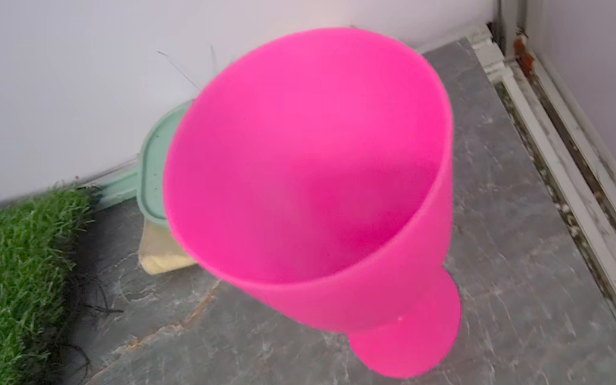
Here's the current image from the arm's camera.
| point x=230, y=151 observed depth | 15 centimeters |
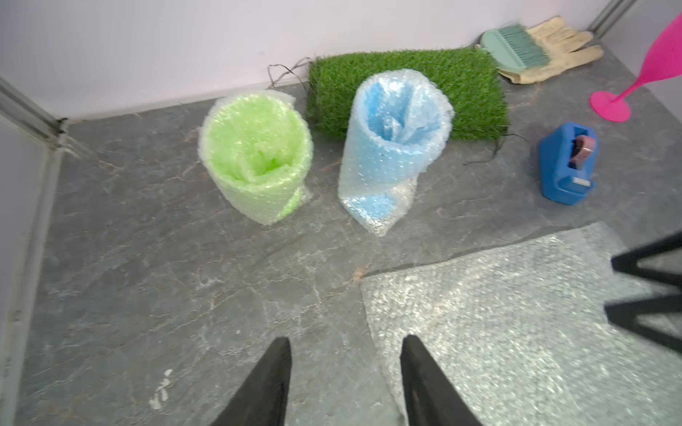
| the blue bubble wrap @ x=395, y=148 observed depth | 21 centimeters |
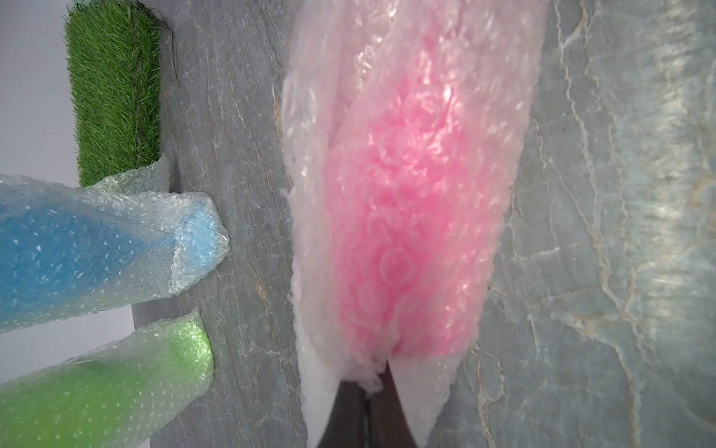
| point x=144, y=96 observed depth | 32 centimeters |
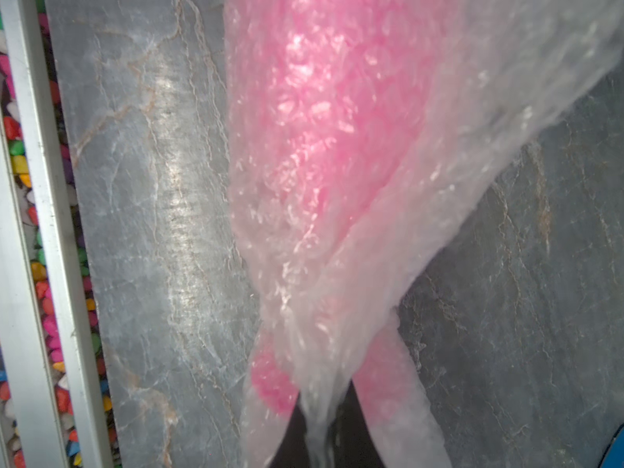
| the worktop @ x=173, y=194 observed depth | 15 centimeters |
